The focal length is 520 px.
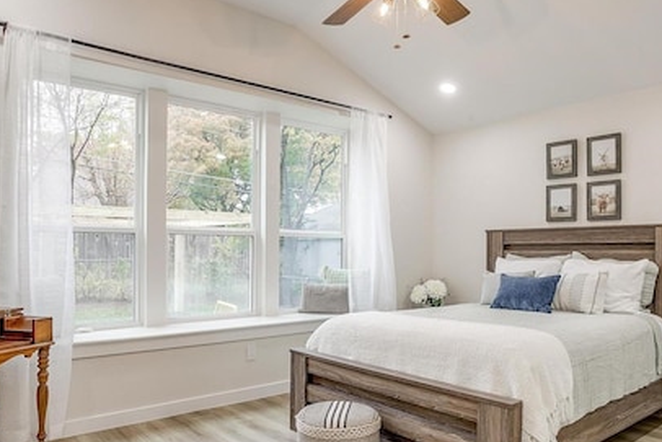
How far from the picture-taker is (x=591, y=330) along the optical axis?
2.77m

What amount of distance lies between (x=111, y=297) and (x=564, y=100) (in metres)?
3.83

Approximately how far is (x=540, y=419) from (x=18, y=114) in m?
3.12

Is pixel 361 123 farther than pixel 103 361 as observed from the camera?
Yes

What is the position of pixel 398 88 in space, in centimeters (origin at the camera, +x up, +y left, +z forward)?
(119, -62, 477)

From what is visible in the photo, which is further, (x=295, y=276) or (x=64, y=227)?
(x=295, y=276)

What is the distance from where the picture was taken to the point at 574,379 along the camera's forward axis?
2.40 metres

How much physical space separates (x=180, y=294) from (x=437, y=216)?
2.66 metres

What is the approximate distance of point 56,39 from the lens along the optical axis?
3151 mm

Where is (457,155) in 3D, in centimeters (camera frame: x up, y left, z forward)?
(63, -125, 511)

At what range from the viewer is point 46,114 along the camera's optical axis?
308 cm

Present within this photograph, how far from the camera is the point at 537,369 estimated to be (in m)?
2.22

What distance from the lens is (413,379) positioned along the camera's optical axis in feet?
8.09

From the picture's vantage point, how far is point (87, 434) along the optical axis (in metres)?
3.15

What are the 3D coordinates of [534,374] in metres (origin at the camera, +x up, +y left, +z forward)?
(-0.68, -0.90, 2.20)

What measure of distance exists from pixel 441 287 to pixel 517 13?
2.39m

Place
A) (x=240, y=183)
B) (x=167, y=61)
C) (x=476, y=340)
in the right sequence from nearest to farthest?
(x=476, y=340) < (x=167, y=61) < (x=240, y=183)

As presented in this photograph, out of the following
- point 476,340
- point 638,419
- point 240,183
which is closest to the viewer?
point 476,340

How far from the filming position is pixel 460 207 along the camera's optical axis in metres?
5.04

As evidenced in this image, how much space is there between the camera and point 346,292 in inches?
181

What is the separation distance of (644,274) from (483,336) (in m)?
1.87

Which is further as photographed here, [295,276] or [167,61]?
[295,276]

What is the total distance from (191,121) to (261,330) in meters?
1.74
